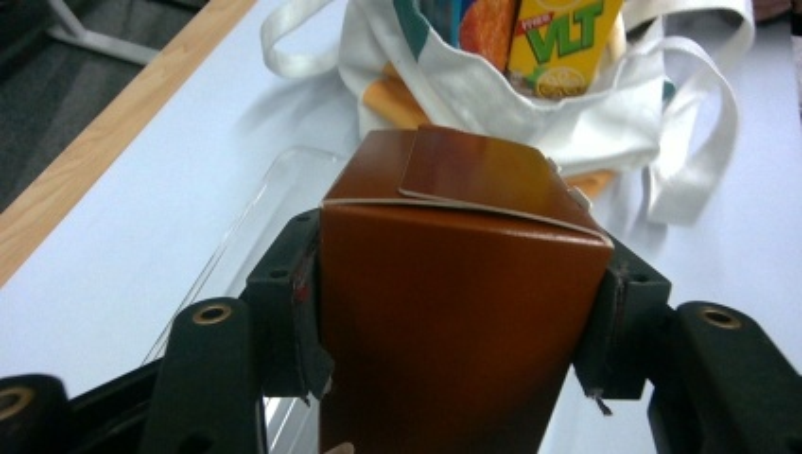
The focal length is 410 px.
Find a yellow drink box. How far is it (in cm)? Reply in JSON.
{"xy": [564, 27], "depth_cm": 28.2}
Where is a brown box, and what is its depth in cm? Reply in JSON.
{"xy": [466, 250], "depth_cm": 7.6}
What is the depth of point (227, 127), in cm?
34.3
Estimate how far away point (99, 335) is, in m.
0.258
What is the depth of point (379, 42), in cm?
26.9
